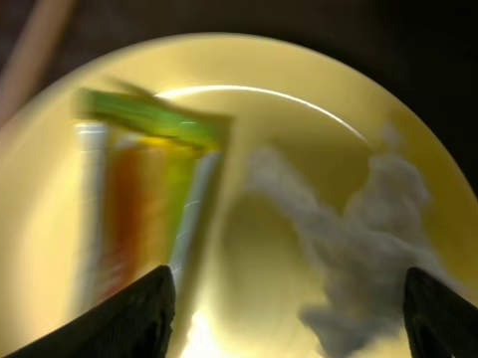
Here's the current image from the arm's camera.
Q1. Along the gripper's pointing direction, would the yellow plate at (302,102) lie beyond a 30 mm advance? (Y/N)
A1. Y

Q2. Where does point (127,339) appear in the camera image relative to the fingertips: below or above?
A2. below

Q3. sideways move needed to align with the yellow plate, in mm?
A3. right by 6 mm

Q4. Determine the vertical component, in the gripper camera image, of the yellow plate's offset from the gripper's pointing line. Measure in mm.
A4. up by 46 mm

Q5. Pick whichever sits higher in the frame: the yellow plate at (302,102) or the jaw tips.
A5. the yellow plate at (302,102)

